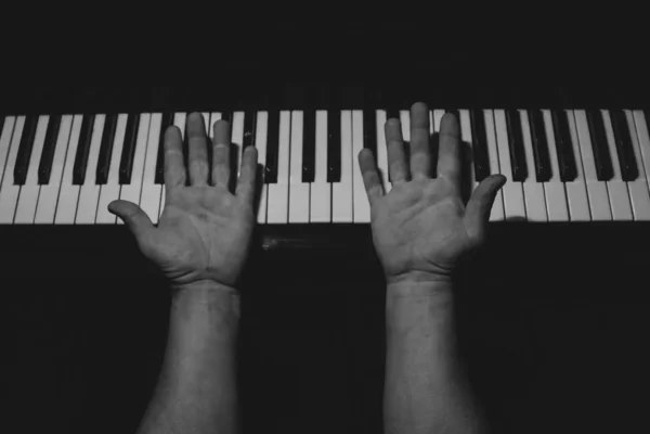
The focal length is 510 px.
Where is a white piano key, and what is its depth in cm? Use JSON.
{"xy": [297, 174], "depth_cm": 57.0}
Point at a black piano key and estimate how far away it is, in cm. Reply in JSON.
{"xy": [334, 145], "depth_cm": 57.4}
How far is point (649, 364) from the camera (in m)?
0.708
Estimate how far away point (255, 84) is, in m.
0.596
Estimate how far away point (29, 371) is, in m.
0.739
